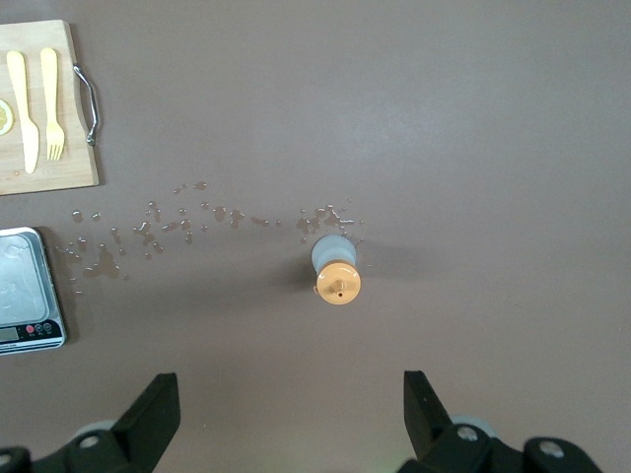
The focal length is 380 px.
Operator: The surface at <92, 224>: less than 1.1 m from camera?
[A] Yes
[B] No
Robot: [A] Yes
Operator: How far back from the lens is the surface at <328, 330>?
[A] 0.209 m
[B] 1.120 m
[C] 0.366 m
[D] 0.640 m
Robot: [D] 0.640 m
Operator: Estimate the distance from the camera to the surface at <229, 123>.
[A] 0.351 m
[B] 0.971 m
[C] 0.584 m
[D] 0.211 m
Robot: [C] 0.584 m
Operator: From the camera, how far is the surface at <23, 78>?
[A] 0.282 m
[B] 0.554 m
Robot: [B] 0.554 m
Operator: What's the as-the-crow-flies distance from the surface at <23, 78> to the surface at <295, 348>?
[A] 0.583 m
[B] 0.936 m
Robot: [A] 0.583 m
Operator: How far is the surface at <295, 348> from where the picture was taken?
[A] 0.646 m
[B] 0.191 m
[C] 0.351 m
[D] 0.104 m
Robot: [A] 0.646 m
